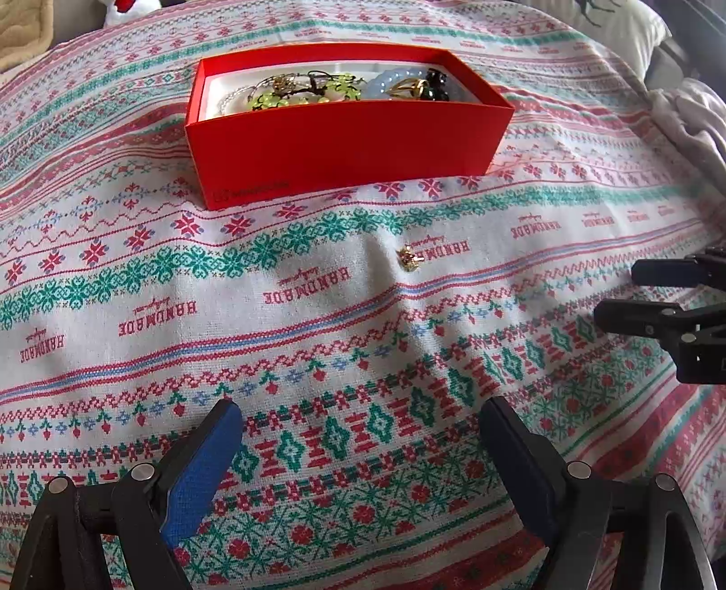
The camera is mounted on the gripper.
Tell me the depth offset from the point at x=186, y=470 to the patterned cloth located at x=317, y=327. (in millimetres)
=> 67 mm
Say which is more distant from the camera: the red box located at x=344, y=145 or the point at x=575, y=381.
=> the red box located at x=344, y=145
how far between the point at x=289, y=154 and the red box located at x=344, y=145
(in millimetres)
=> 29 mm
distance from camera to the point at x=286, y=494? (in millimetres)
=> 102 mm
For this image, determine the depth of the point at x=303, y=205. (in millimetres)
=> 171 mm
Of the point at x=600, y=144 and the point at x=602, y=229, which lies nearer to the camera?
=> the point at x=602, y=229
